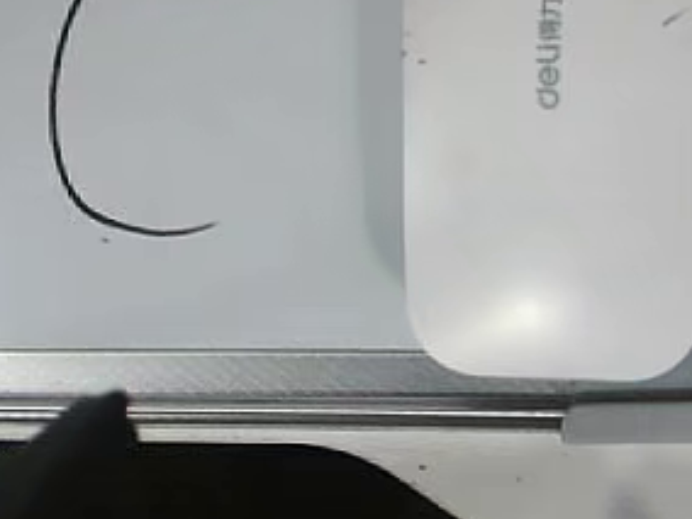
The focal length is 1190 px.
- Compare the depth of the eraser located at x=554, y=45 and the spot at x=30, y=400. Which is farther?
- the spot at x=30, y=400
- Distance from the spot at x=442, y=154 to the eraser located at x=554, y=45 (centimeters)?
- about 3.2 centimeters
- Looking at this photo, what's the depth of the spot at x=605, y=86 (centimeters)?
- about 23.2 centimeters
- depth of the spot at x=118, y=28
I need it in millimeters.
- about 293 millimeters
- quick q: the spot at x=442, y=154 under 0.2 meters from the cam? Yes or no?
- no
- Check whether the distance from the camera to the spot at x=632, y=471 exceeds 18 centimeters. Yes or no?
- yes
